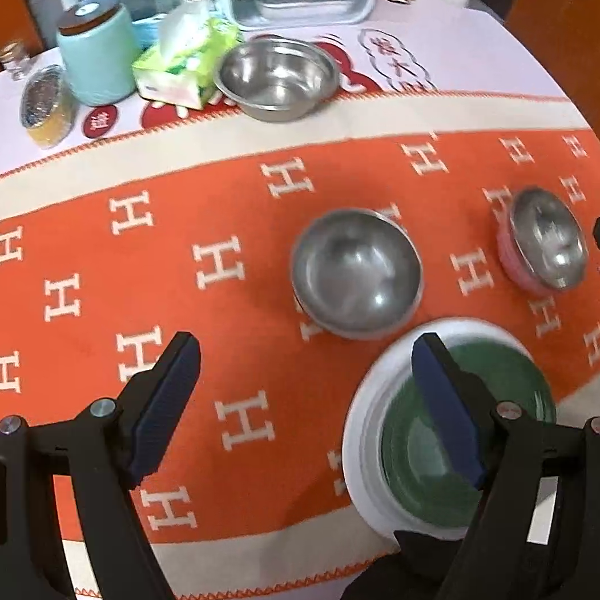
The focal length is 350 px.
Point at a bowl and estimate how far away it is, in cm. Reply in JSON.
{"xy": [356, 266], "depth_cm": 30.6}
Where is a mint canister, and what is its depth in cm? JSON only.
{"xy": [96, 39], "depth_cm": 31.4}
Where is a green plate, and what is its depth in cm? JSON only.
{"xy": [423, 483], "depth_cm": 23.7}
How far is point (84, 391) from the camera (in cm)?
26.7
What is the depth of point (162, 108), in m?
0.412
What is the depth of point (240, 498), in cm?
24.6
